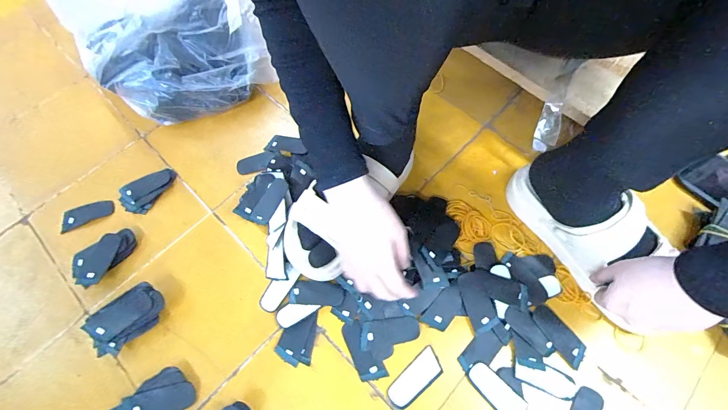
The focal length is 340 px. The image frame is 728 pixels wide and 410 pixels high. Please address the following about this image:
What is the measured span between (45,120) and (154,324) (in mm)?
416

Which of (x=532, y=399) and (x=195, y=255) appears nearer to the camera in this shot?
(x=532, y=399)

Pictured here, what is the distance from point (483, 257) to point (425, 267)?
86mm

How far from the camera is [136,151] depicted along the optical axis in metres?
0.558

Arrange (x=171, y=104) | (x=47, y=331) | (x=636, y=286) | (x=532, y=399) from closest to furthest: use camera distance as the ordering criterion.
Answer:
(x=636, y=286) < (x=532, y=399) < (x=47, y=331) < (x=171, y=104)

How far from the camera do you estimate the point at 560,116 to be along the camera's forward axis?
44.6 cm

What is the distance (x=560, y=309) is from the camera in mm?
429

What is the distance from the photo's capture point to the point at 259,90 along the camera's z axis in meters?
0.586

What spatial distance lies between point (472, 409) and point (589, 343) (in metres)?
0.167

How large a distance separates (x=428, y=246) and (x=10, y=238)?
23.50 inches

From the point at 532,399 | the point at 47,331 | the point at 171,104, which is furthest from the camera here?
the point at 171,104

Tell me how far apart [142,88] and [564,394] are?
27.98 inches

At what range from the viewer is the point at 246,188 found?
0.510 m

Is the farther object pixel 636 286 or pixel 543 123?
pixel 543 123

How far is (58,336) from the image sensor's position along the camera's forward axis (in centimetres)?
43.3

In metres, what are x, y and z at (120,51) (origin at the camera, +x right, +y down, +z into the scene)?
(-0.368, -0.231, 0.513)

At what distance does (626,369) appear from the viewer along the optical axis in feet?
1.324

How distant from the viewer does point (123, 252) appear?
46.6cm

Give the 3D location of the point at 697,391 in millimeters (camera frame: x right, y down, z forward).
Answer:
(382, 214, 389)

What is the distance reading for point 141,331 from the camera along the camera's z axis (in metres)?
0.420

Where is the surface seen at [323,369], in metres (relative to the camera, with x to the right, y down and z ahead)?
(-0.049, 0.200, 0.412)

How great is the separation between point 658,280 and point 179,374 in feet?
1.711
